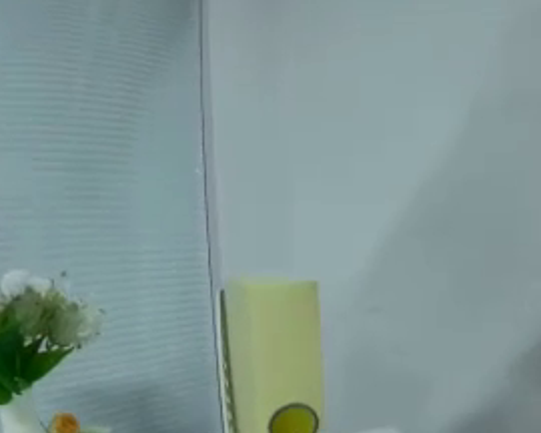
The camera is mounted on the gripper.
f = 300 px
Question: Distance from camera: which is greater, the surface at <379, 149> or the surface at <227, 127>?
Answer: the surface at <227, 127>

Question: Which is nearer in depth, the surface at <173, 417> or the surface at <343, 91>?
Answer: the surface at <173, 417>

Question: The surface at <55, 49> further away than the surface at <23, 295>?
Answer: yep

Question: What's the camera's distance to the surface at <423, 75> in centimetres? No need to be exact. Spell it out.
Answer: seventy-one centimetres

